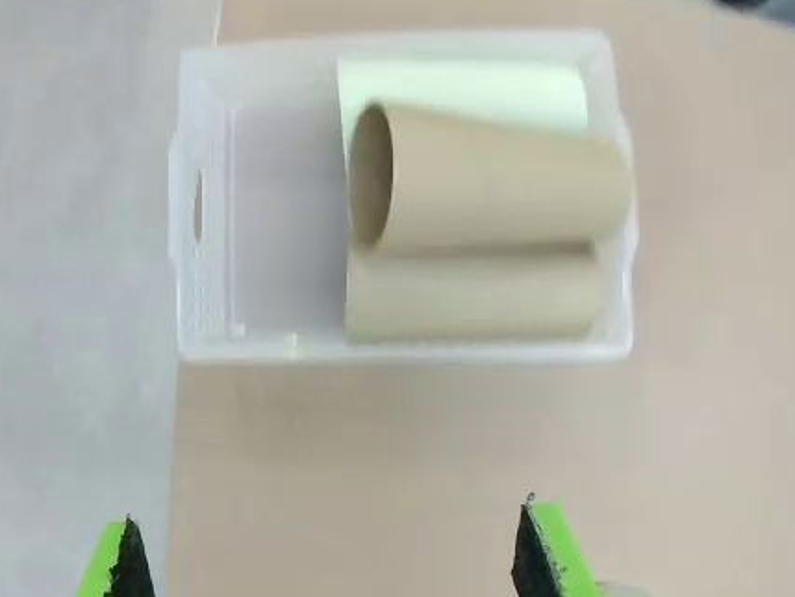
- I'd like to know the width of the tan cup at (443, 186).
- 0.070 metres
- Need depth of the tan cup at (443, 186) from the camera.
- 0.328 metres
